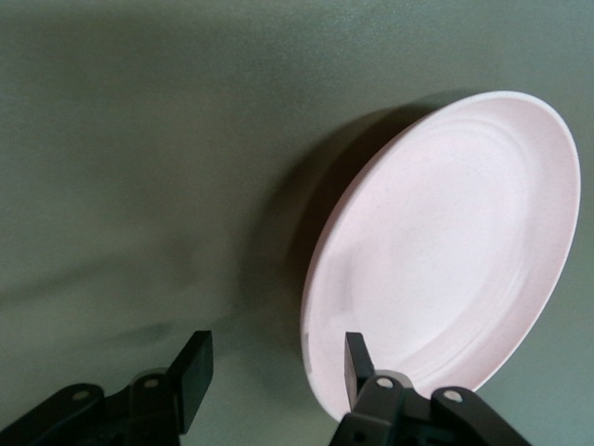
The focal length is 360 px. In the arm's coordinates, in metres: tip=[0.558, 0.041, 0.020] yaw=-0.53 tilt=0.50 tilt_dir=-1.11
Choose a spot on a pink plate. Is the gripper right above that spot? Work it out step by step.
Pink plate: at (442, 250)
Where the gripper would land: (259, 331)
Gap right in the picture ≈ 0.116 m
Gap up in the picture ≈ 0.025 m
Picture right, in the arm's axes = (cos(yaw), sin(yaw)) = (cos(-0.53), sin(-0.53)) = (0.863, -0.506)
Picture up, in the arm's axes = (-sin(yaw), cos(yaw)) = (0.506, 0.863)
Move = gap right × picture right + gap up × picture up = 0.116 × (0.863, -0.506) + 0.025 × (0.506, 0.863) = (0.113, -0.037) m
Goal = tip + move = (0.558, 0.041) + (0.113, -0.037) = (0.671, 0.004) m
Length of the move = √(0.113² + (-0.037)²) = 0.119 m
Lined up (within 0.02 m)? 0.119 ≥ 0.02, so no
